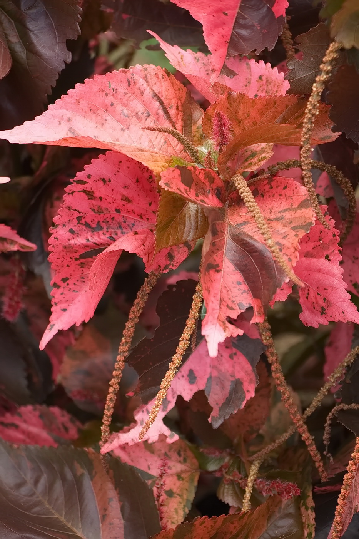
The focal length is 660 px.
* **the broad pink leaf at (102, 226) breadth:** 8.7 cm
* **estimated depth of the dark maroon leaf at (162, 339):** 50.2 cm
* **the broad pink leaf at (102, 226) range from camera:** 46.2 cm
